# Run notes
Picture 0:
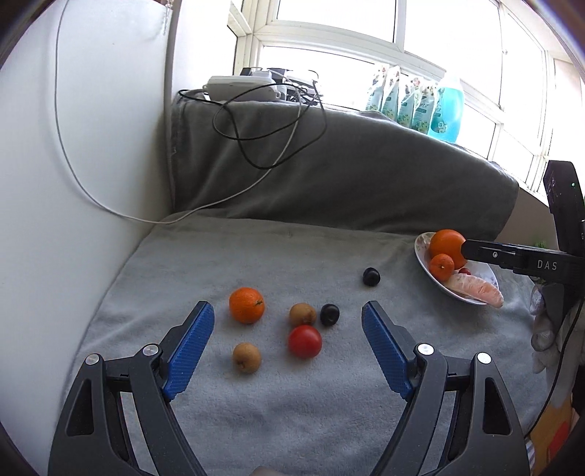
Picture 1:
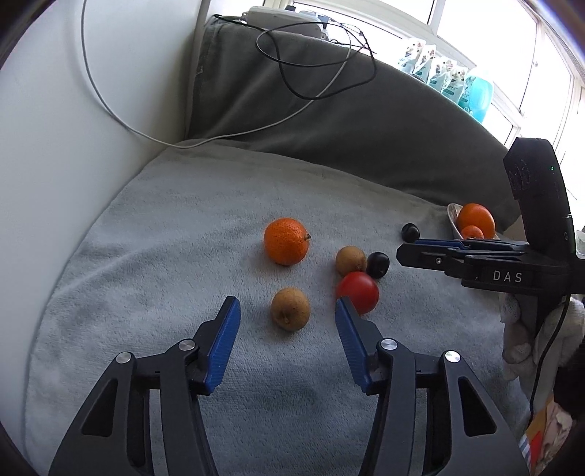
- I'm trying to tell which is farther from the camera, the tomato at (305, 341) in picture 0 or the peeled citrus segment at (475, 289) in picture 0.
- the peeled citrus segment
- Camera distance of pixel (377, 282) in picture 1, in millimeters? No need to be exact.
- 191 millimeters
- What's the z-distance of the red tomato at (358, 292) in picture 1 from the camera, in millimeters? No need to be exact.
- 152 millimeters
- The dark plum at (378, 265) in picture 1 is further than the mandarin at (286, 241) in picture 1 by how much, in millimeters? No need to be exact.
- 26 millimeters
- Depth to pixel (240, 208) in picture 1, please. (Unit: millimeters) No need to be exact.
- 212 millimeters
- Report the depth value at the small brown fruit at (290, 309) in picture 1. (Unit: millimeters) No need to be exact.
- 131 millimeters
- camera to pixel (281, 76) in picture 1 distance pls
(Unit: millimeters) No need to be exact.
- 254 millimeters
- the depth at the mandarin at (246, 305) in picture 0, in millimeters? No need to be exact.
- 205 millimeters
